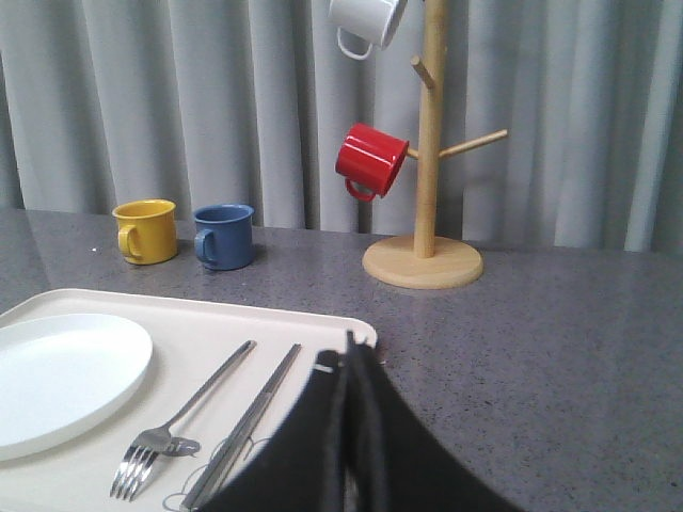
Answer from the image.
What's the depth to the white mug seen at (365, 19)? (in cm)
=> 55 cm
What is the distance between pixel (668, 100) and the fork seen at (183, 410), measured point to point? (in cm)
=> 62 cm
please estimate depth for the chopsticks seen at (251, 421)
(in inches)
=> 15 in
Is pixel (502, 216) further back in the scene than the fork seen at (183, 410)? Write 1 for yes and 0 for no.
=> 1
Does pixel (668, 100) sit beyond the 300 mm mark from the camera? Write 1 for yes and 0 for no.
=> 1
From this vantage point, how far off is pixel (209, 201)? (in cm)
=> 85 cm
